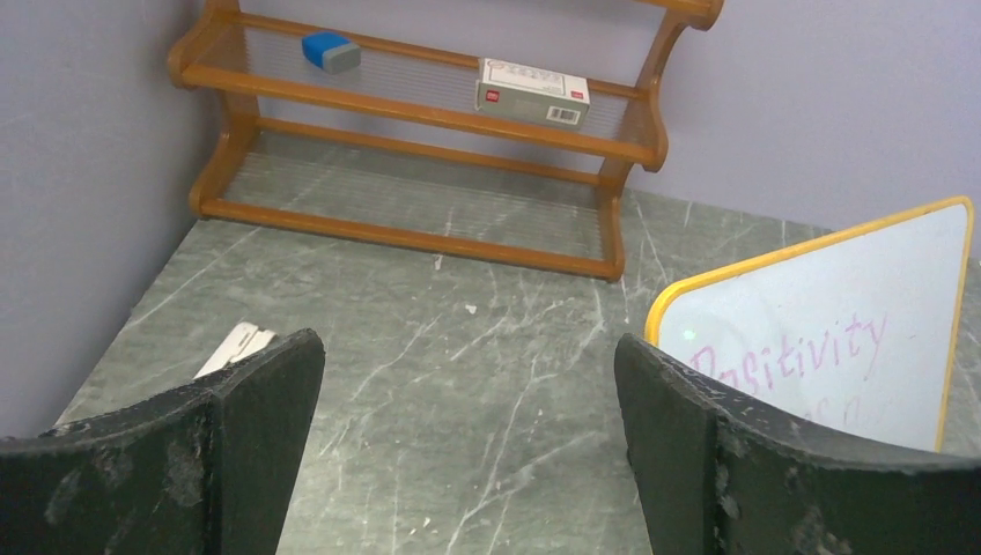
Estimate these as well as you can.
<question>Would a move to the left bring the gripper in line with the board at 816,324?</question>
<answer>no</answer>
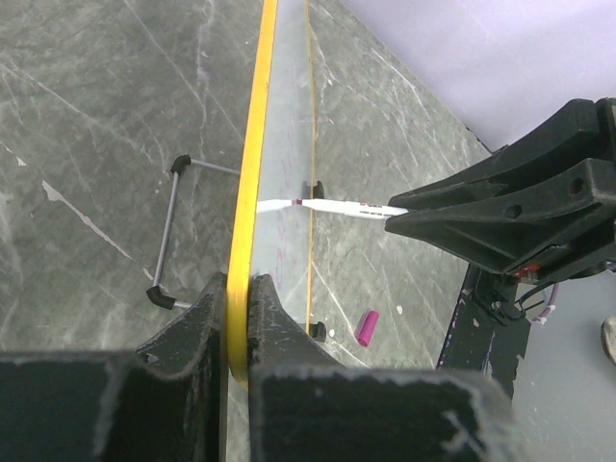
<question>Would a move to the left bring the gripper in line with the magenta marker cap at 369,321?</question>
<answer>no</answer>
